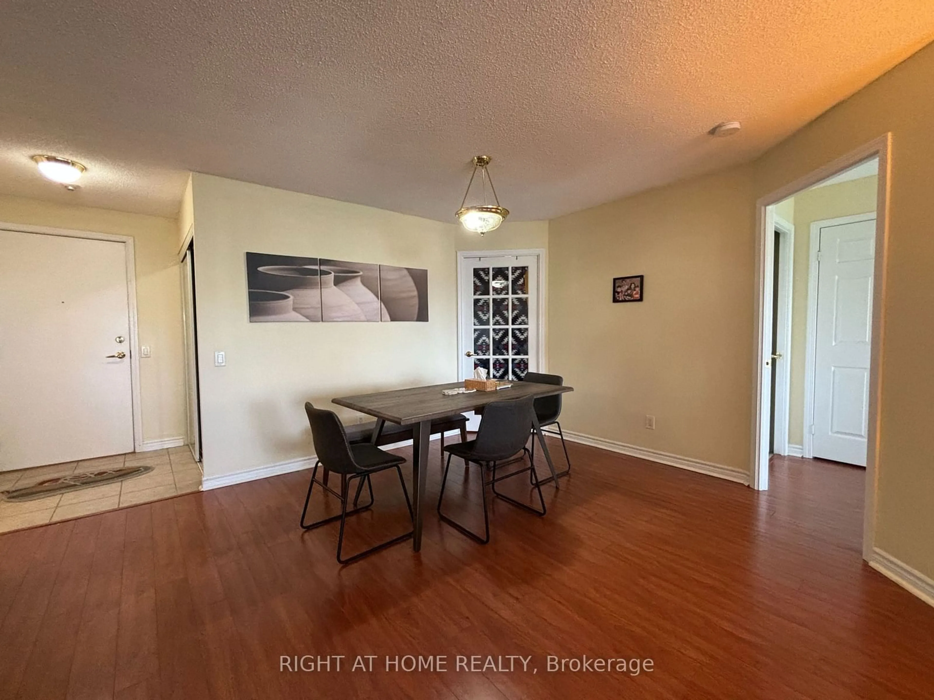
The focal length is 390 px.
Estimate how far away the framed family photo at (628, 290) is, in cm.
374.4
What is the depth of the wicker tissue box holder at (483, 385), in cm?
306.4
